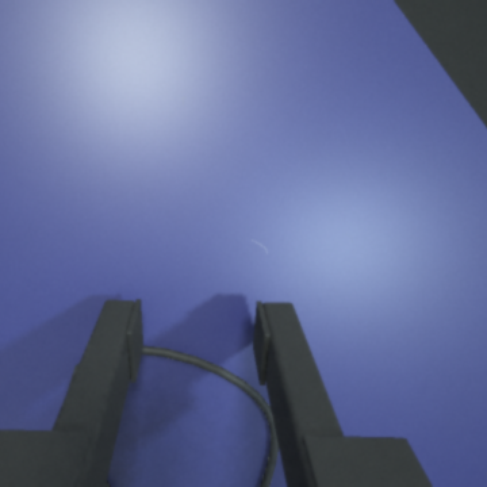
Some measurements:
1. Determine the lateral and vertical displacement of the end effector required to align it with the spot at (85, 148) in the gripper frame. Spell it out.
Left by four centimetres and up by five centimetres.
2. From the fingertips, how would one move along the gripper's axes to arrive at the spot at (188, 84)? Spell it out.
Left by zero centimetres, up by seven centimetres and forward by four centimetres.
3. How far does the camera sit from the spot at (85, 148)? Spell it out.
Fourteen centimetres.
